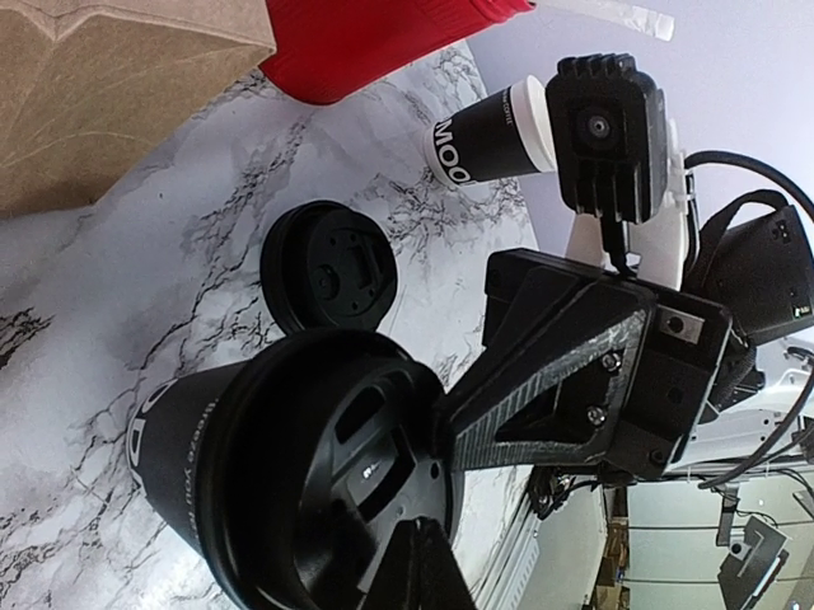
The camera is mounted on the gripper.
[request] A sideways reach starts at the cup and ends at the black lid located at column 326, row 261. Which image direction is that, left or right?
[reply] left
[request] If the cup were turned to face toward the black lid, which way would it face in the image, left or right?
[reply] left
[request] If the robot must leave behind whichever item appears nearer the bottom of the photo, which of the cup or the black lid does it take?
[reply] the cup
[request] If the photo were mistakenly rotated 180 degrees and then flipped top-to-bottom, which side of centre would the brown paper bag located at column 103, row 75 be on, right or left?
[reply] right
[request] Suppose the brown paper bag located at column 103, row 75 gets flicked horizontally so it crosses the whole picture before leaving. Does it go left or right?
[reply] right
